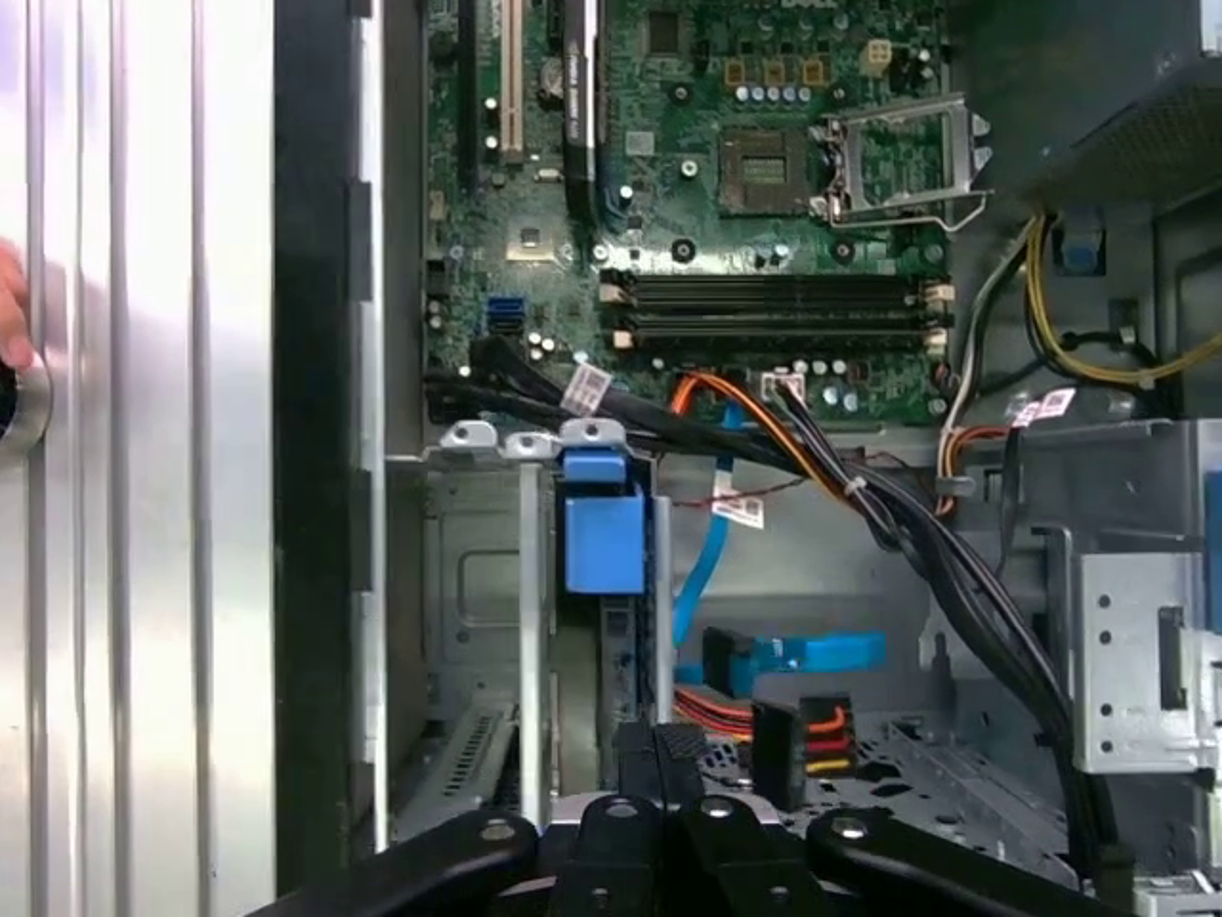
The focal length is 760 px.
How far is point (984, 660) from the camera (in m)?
0.25
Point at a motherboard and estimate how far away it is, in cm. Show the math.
Position in the image: (676, 186)
Edge pixels: (428, 203), (938, 213)
Span in pixels = √((938 - 428)² + (213 - 203)²) = 510 px
Real span ≈ 23.6 cm
Depth = focal length × real span / span in pixels = 760 × 23.6 / 510 = 35.2 cm
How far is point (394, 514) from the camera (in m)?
0.31
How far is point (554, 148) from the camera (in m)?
0.35
